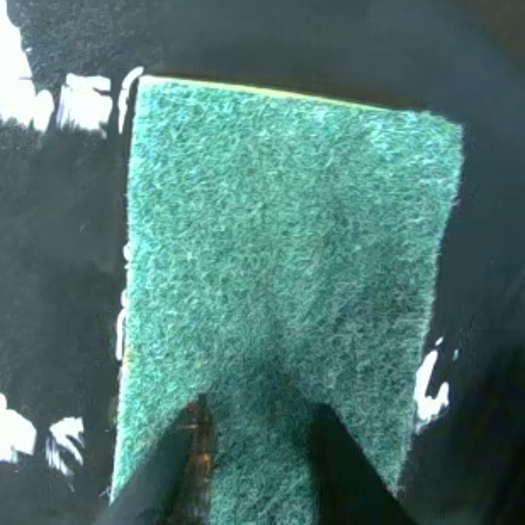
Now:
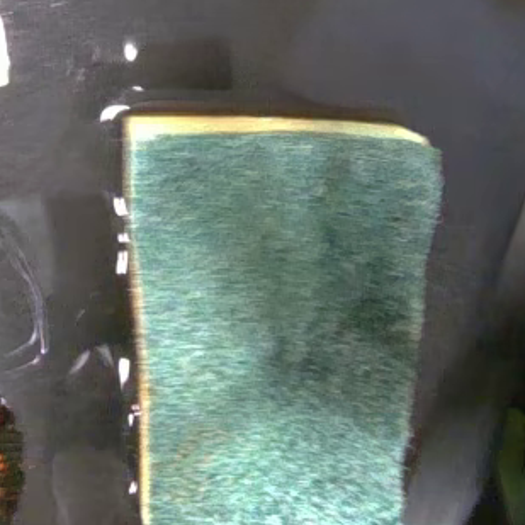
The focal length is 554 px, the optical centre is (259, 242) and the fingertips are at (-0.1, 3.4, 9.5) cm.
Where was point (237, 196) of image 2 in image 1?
[241, 156]
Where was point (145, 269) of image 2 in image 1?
[136, 219]
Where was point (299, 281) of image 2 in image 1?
[303, 258]
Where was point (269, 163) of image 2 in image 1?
[278, 126]
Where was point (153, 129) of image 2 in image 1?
[163, 80]
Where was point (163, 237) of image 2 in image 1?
[159, 188]
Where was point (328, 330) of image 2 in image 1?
[326, 316]
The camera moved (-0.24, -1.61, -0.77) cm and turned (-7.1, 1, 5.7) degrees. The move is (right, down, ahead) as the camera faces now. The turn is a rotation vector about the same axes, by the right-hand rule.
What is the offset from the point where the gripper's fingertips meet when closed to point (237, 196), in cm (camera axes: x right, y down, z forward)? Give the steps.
Match in image 1: (241, 156)
Lens distortion: small
Corrected for the turn = (241, 156) rotated by (7.1, -1, -5.7) degrees = (219, 87)
Disparity in y = 87 − 196 = -109 px
Pixels from centre = 87 − 242 = -155 px
Depth = (focal length × move down − pixels from centre × move ahead) ÷ disparity = (554 × (-1.61) − (-155) × (-0.77)) ÷ (-109) = (-891.94 − 119.35) ÷ (-109) = -1011.29 ÷ (-109) = 9.3 cm
Right of the camera = (x − centre x) × depth ÷ focal length = (237 − 259) × 9.3 ÷ 554 = -0.4 cm
Down from the camera = (y − centre y) × depth ÷ focal length = (196 − 242) × 9.3 ÷ 554 = -0.8 cm
Offset = (right, down, depth) − fingertips = (-0.4, -0.8, 9.3) − (-0.1, 3.4, 9.5) = (-0.3, -4.2, -0.2) cm
Between the fingers? no
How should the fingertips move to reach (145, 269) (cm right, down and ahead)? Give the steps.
Match in image 1: (136, 219)
Lens distortion: small
Corrected for the turn = (136, 219) rotated by (7.1, -1, -5.7) degrees = (119, 162)
Disparity in y = 162 − 269 = -107 px
Pixels from centre = 162 − 242 = -80 px
Depth = (focal length × move down − pixels from centre × move ahead) ÷ disparity = (554 × (-1.61) − (-80) × (-0.77)) ÷ (-107) = (-891.94 − 61.6) ÷ (-107) = -953.54 ÷ (-107) = 8.9 cm
Right of the camera = (x − centre x) × depth ÷ focal length = (145 − 259) × 8.9 ÷ 554 = -1.8 cm
Down from the camera = (y − centre y) × depth ÷ focal length = (269 − 242) × 8.9 ÷ 554 = 0.4 cm
Offset = (right, down, depth) − fingertips = (-1.8, 0.4, 8.9) − (-0.1, 3.4, 9.5) = (-1.7, -3.0, -0.6) cm
Between the fingers? no
